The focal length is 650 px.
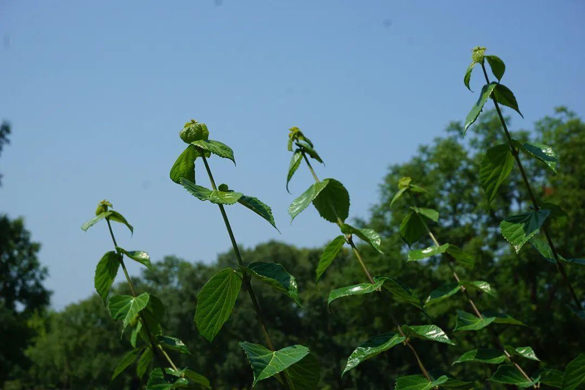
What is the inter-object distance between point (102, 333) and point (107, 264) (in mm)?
52054

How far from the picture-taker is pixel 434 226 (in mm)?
27266

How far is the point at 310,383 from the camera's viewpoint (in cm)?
158

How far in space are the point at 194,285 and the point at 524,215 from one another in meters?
39.7

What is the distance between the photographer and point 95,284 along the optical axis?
7.39ft

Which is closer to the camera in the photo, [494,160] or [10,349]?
[494,160]

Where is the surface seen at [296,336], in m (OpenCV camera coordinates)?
(0.21, 8.49, 39.28)

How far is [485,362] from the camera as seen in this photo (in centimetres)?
217

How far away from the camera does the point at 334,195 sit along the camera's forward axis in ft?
6.51

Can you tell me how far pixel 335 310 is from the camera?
37156 mm

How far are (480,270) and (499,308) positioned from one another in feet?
6.03

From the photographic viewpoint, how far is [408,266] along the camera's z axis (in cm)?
3106

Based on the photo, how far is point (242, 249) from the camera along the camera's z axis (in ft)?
130

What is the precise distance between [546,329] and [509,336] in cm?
180

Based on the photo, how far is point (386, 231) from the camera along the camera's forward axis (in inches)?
1299

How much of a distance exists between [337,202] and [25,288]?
39.9 metres

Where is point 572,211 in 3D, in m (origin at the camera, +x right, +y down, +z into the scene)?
(12.42, 0.73, 28.94)

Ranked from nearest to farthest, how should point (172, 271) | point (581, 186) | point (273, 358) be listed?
point (273, 358) → point (581, 186) → point (172, 271)

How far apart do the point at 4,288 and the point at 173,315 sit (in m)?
9.67

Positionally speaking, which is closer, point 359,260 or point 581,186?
point 359,260

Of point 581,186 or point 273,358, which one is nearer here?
point 273,358

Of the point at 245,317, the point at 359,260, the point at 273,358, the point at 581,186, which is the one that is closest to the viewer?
the point at 273,358

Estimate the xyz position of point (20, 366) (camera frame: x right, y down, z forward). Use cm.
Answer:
(-1422, 901, 3419)
